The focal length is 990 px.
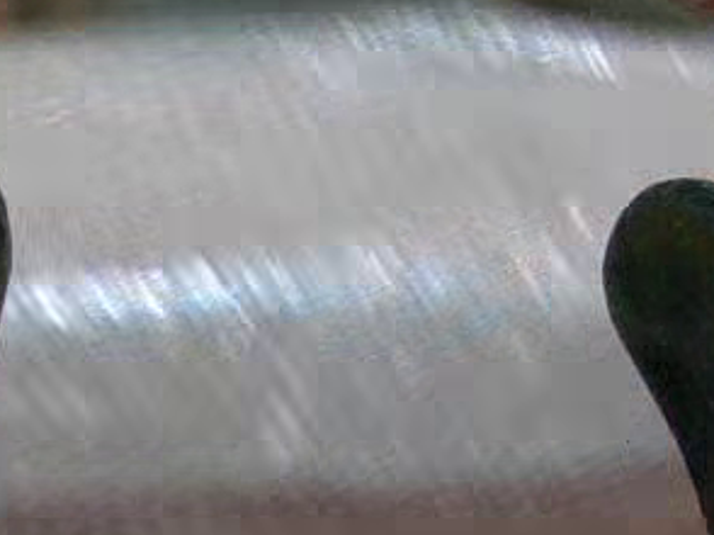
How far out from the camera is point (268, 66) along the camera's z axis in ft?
1.204

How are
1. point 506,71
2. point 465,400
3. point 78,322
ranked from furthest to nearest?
point 506,71, point 465,400, point 78,322

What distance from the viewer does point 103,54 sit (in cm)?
36.5

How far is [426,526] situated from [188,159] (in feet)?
0.450

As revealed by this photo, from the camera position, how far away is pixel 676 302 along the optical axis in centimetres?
9.7

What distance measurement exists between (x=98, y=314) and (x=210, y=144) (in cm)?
8.2

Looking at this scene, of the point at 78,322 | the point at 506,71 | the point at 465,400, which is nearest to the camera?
the point at 78,322

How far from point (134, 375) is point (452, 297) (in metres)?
0.092

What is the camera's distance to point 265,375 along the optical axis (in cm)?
27.0

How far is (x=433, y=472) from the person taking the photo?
0.971ft

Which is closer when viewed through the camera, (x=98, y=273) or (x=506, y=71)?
(x=98, y=273)

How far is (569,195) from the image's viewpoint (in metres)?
0.317

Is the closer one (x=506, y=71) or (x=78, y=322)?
(x=78, y=322)

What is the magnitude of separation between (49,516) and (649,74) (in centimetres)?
27.7

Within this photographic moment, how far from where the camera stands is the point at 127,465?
0.872 ft

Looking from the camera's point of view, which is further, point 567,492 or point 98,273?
point 567,492

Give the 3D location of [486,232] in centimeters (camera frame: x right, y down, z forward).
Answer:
(3.8, -1.1, 29.7)

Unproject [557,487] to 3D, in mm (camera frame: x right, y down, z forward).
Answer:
(61, 67, 320)

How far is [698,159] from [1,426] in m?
0.243

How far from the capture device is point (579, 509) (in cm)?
33.1

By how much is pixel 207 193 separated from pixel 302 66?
3.80 inches

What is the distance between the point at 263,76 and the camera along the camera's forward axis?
1.178ft

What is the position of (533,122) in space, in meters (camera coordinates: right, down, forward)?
(0.062, -0.052, 0.352)
